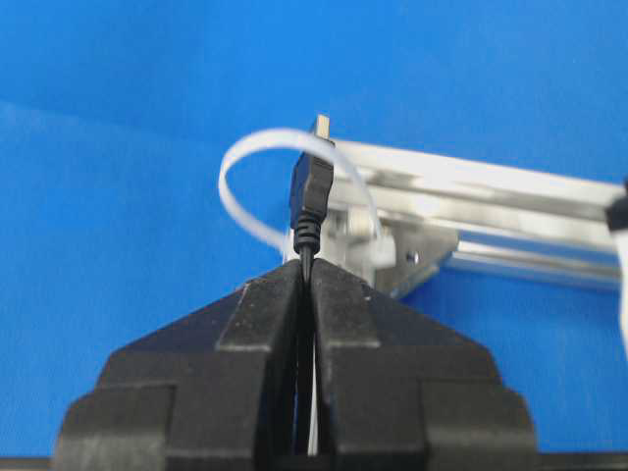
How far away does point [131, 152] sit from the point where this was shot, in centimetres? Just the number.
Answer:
25.6
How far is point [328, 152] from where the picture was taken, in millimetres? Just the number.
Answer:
155
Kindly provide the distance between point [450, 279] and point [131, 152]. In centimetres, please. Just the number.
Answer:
13.5
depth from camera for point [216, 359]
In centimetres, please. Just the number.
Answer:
9.0
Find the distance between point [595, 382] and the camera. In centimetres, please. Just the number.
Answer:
22.7
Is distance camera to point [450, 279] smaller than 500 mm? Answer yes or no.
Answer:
yes
